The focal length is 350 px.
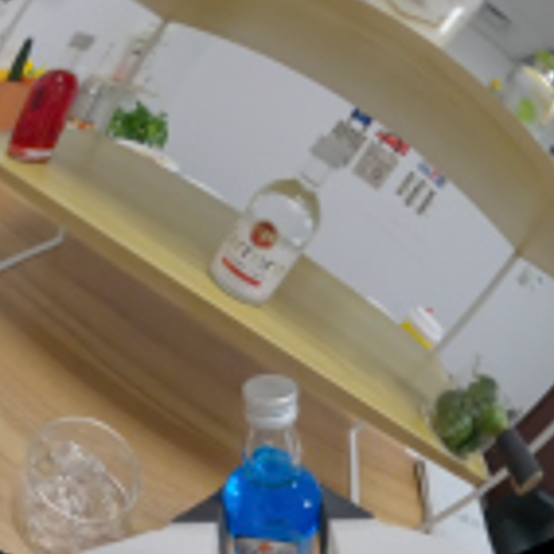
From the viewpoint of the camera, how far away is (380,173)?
1857mm

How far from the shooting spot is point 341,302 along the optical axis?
0.984ft

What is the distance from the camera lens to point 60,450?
152mm

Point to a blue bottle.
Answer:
(275,501)

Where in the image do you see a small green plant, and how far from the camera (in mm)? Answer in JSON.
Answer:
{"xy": [138, 126], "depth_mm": 1219}

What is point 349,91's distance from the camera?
265 millimetres

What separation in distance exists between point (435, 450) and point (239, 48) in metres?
2.17

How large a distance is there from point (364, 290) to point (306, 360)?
198.7 centimetres

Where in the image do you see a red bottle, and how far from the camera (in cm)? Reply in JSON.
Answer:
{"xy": [44, 115], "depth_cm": 16.5}

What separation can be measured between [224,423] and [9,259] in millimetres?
307

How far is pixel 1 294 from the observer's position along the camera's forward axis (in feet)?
0.86

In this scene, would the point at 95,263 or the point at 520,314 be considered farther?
the point at 520,314

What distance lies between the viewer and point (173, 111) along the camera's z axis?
6.131ft

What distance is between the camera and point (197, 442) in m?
0.28

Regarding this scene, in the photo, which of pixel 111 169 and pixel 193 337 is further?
pixel 193 337

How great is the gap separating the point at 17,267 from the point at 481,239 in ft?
7.37

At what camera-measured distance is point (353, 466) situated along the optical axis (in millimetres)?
359

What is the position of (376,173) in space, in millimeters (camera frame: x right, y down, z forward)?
(573, -612, 1860)

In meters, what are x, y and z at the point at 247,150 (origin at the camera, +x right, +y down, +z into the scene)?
(-0.163, -0.754, 1.911)

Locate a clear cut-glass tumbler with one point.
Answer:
(76, 481)

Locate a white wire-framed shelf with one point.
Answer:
(177,259)

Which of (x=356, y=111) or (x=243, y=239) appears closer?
(x=243, y=239)
